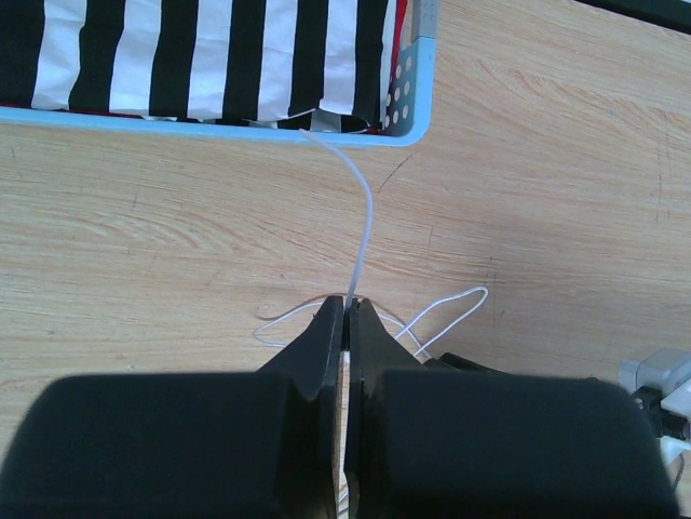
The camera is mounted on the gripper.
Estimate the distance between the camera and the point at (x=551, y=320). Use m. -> 0.384 m
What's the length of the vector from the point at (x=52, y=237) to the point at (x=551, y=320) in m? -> 0.411 m
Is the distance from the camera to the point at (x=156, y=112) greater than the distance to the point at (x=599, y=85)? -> no
